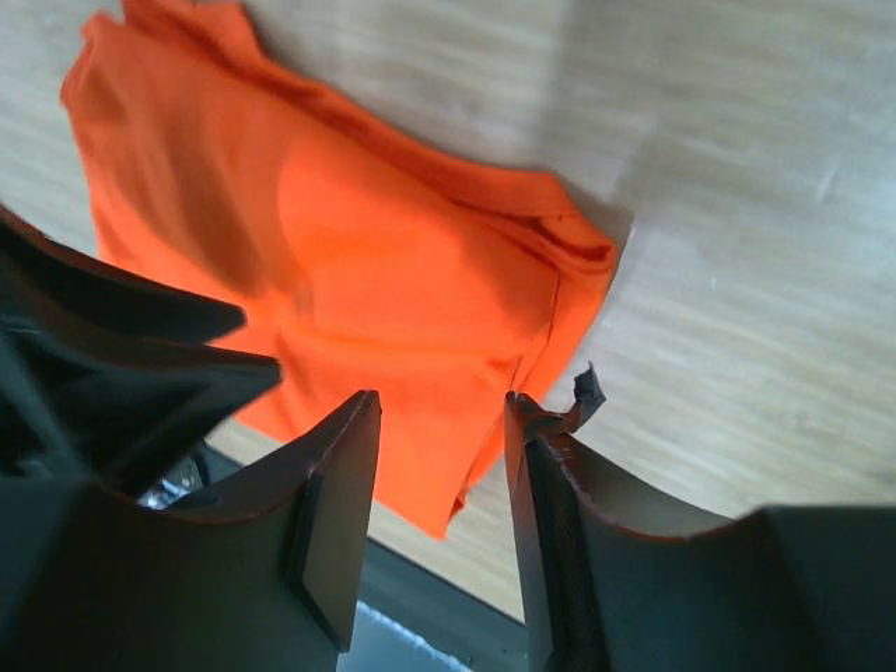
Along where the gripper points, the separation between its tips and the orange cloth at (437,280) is 6 centimeters.
